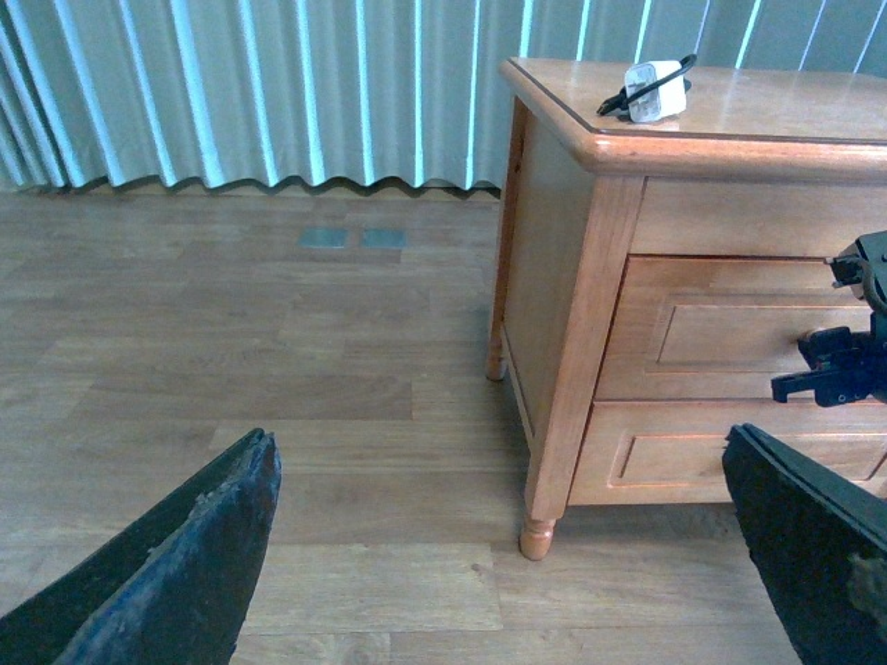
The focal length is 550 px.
distance from fingertips to the drawer seen at (707, 329)? Tell me briefly.
42.6 cm away.
